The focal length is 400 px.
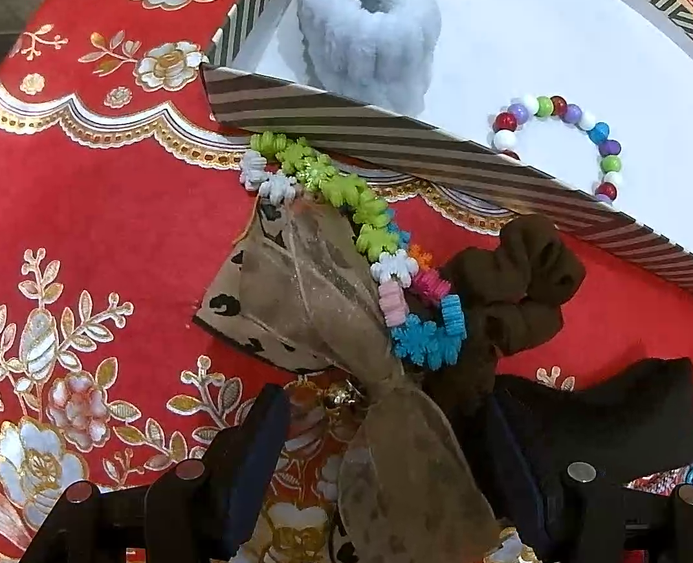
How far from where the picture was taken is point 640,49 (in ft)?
0.604

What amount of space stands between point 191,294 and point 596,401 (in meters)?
0.146

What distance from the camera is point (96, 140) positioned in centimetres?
12.9

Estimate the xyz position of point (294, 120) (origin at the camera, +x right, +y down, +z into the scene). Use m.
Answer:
(-0.017, -0.052, 0.121)

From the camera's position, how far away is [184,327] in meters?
0.126

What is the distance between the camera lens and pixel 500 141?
144mm

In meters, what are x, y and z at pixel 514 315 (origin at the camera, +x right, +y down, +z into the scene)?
(0.050, 0.010, 0.112)

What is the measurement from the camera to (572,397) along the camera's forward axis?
0.388 ft

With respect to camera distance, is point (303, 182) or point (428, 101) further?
point (428, 101)

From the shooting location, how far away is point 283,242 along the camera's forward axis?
12.0 cm

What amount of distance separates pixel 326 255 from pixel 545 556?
95 millimetres

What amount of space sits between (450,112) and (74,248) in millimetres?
155

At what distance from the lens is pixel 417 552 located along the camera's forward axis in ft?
0.295

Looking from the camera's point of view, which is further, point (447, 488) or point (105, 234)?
point (105, 234)

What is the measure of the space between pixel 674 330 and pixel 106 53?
309 millimetres

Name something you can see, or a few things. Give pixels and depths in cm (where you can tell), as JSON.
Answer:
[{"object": "fluffy blue-grey wristband", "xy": [365, 6]}, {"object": "brown scrunchie", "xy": [517, 283], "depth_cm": 10.8}, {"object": "tan sheer hair bow", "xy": [337, 329], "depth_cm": 10.5}, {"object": "colourful coil bracelet", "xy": [376, 238]}, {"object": "striped box", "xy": [388, 134], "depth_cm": 11.5}, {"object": "multicolour bead bracelet", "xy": [563, 142]}]

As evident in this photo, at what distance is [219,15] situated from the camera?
0.144m

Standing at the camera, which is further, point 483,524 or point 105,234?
point 105,234
